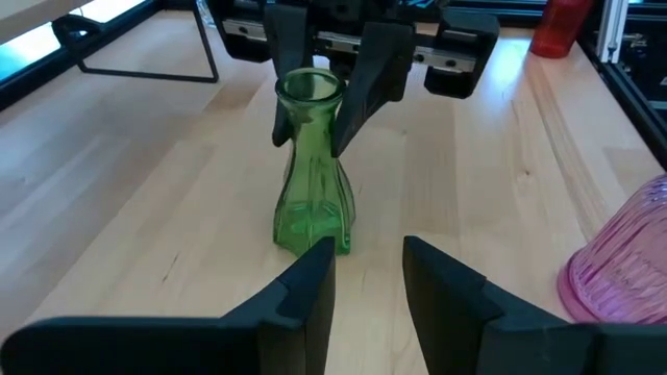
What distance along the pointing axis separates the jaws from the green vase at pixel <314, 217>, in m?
Close to 0.107 m.
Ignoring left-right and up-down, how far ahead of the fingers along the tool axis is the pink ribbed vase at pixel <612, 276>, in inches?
2.4 in in the pointing direction.
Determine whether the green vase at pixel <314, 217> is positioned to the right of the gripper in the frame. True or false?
false
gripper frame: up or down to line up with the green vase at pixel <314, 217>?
It's down.
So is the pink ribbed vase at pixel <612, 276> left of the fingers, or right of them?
The answer is right.
